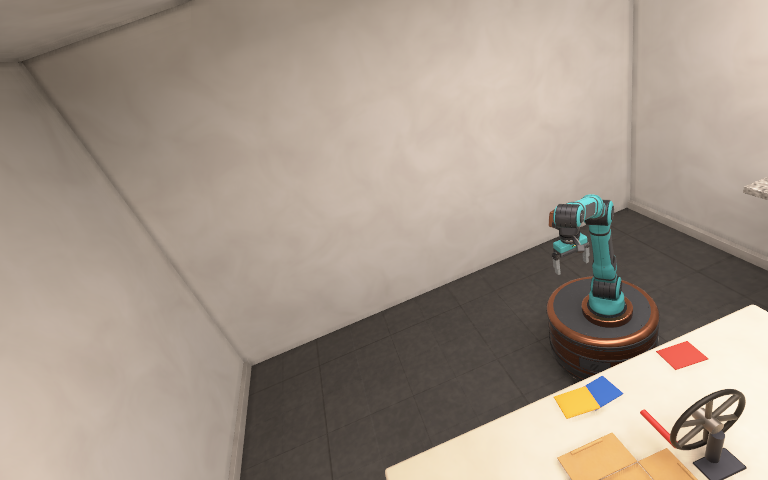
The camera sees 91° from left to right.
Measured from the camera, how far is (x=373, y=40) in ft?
8.32

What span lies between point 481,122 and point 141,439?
117.60 inches

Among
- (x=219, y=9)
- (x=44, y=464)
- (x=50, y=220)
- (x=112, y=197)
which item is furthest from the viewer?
(x=112, y=197)

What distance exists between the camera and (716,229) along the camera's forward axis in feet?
9.57

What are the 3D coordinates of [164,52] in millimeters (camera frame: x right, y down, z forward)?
(-1344, -1148, 2296)

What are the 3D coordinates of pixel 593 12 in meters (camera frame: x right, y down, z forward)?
(1.563, -1.698, 2.799)

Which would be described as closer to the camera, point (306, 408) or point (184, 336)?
point (184, 336)

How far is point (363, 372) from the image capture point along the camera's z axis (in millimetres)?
2994

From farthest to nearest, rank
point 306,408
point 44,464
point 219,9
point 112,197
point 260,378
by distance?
point 260,378
point 306,408
point 112,197
point 219,9
point 44,464

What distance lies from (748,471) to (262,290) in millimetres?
2951

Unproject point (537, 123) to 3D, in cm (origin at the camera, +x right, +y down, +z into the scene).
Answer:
(126.3, -95.8, 308.5)

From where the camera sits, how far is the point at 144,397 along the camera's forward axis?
204.3 centimetres

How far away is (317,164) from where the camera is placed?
2810 millimetres

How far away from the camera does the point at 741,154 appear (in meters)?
2.53

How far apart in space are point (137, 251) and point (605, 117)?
378.8cm

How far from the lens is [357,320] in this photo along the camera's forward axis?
3.53m

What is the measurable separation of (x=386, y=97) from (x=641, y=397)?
2.29 metres

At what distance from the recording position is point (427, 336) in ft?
10.18

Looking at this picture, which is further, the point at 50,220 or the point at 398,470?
the point at 50,220

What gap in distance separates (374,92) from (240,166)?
3.596 ft

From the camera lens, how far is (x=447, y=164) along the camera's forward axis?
3.06 m

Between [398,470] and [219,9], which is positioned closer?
[398,470]

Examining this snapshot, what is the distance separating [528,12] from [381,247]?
2.08 m
